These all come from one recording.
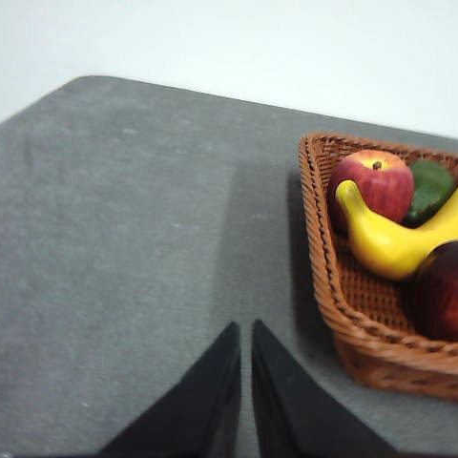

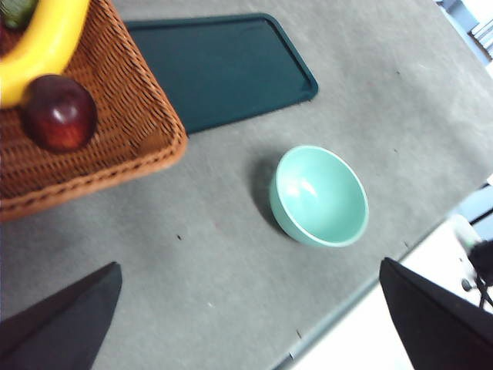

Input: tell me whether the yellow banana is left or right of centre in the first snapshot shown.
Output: right
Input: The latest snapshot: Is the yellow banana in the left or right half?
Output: left
